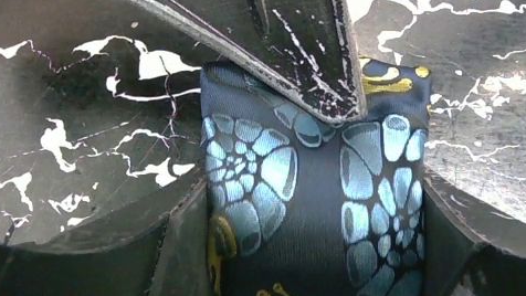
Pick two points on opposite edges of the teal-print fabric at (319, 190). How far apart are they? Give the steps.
Real size ≈ 5.5 cm
Edges: (209, 193), (422, 188)
Size in pixels = sqrt((422 - 209)^2 + (193 - 188)^2) = 213 px
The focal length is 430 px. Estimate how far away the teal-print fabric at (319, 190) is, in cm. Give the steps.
Distance from the camera = focal length * real size / size in pixels = 430 * 5.5 / 213 = 11.1 cm
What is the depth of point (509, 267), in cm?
6.1
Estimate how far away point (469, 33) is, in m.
0.19
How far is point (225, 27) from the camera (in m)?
0.11
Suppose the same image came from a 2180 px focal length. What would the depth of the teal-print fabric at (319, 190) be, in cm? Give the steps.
Distance from the camera = focal length * real size / size in pixels = 2180 * 5.5 / 213 = 56.3 cm
